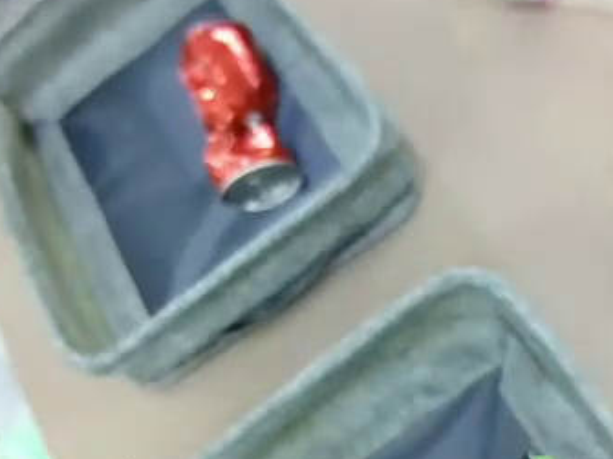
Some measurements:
the point at (458, 185) depth estimate (inches) ... 15.5
the point at (81, 167) depth (from camera) (inches) ... 19.4
distance camera to the point at (37, 187) (inches) ... 18.8
nearest pick (the point at (21, 211), the point at (542, 288)) ... point at (542, 288)
depth reading for the point at (396, 331) (inches) ... 12.1
the point at (6, 145) depth (inches) ... 17.9
estimated 3D distance, the point at (396, 331) to the point at (542, 288) (inches) ... 4.1
